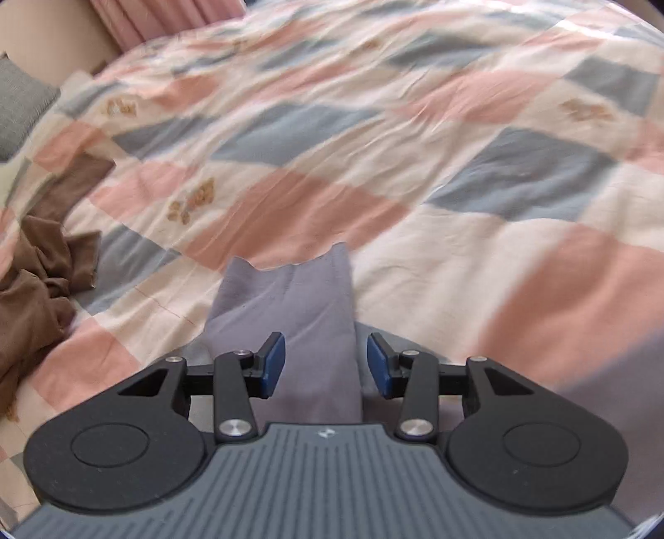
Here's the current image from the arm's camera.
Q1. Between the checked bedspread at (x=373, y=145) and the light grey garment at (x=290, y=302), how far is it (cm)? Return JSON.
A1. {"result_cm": 17.9}

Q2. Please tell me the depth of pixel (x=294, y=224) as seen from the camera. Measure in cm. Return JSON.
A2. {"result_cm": 27.0}

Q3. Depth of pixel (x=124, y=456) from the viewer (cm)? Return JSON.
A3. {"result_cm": 4.3}

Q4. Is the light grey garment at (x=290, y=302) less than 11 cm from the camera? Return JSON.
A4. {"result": false}

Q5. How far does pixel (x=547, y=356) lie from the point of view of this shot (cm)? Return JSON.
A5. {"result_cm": 14.5}

